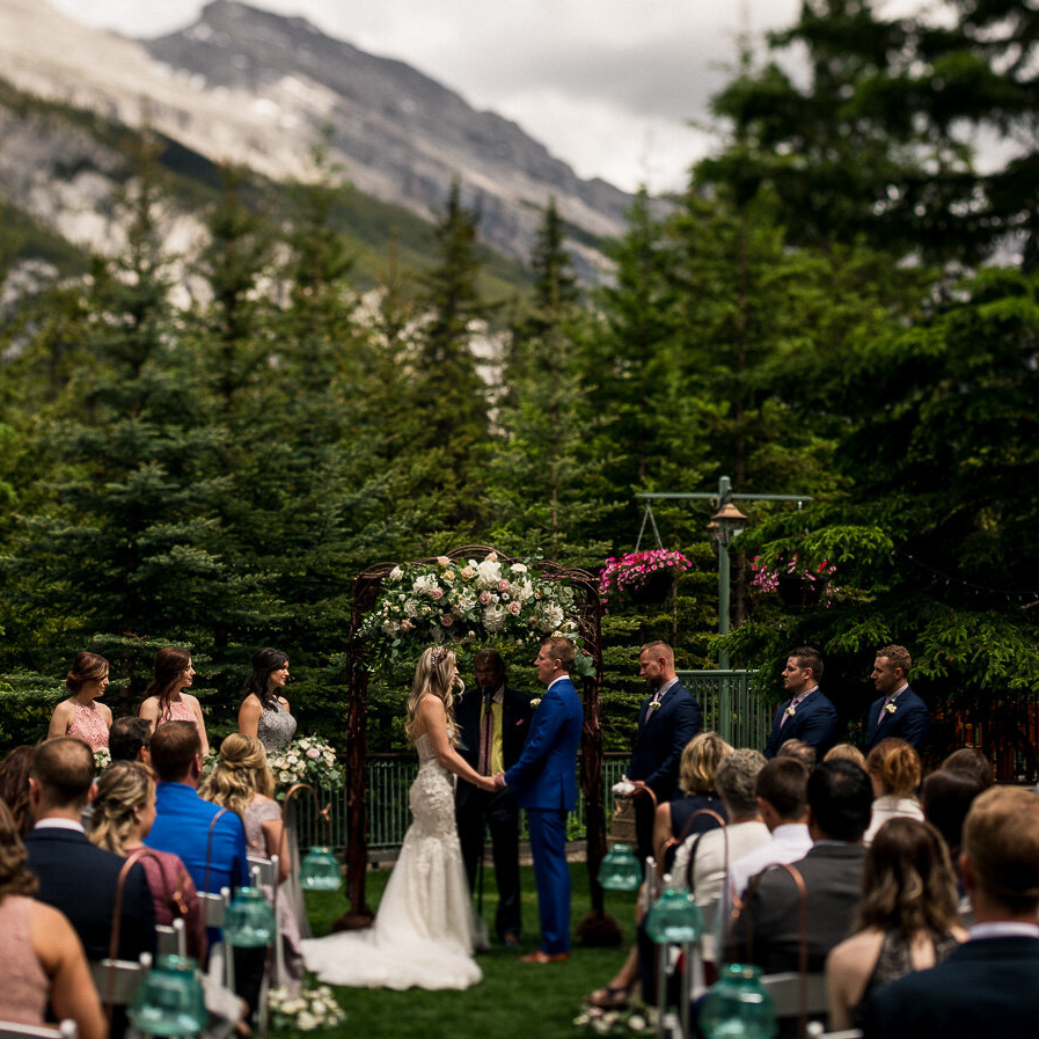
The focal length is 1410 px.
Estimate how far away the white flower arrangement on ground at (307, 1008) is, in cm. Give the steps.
Edge pixels: (270, 1018), (346, 1012)
Actual span ≈ 38.1 cm
Apparent span = √((346 − 270)² + (1018 − 1012)²) = 76 px
Depth = focal length × actual span / apparent span = 1410 × 38.1 / 76 = 706.9 cm
